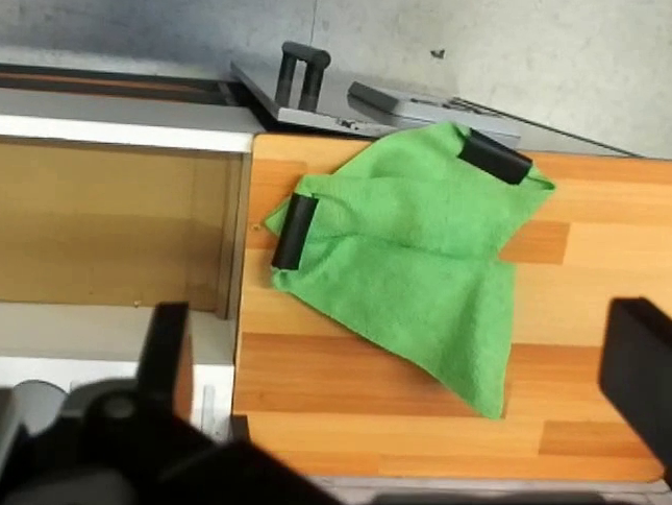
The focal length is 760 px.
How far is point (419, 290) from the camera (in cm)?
50.9
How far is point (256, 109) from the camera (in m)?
0.622
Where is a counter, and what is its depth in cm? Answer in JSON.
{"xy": [657, 232], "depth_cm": 53.7}
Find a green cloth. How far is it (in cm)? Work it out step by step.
Pixel: (408, 251)
Endpoints: (369, 341), (494, 140)
Size in the image = √((494 − 369)² + (341 − 140)²) = 237 px
Physical size ≈ 15.6 cm
Depth = focal length × physical size / size in the image = 760 × 15.6 / 237 = 50.0 cm
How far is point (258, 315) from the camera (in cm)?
53.3
